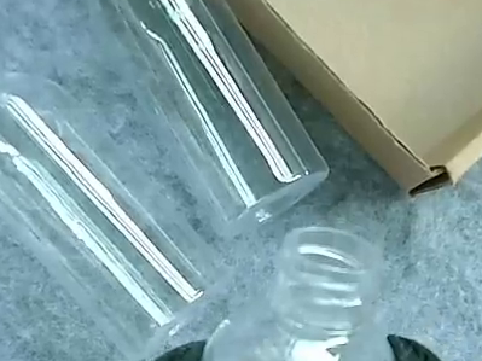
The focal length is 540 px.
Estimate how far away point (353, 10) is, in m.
0.205
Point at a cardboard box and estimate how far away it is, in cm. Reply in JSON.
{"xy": [430, 58], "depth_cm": 20.7}
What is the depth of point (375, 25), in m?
0.206
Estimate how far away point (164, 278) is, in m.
0.184
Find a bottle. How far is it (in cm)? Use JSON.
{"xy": [22, 143], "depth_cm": 19.3}
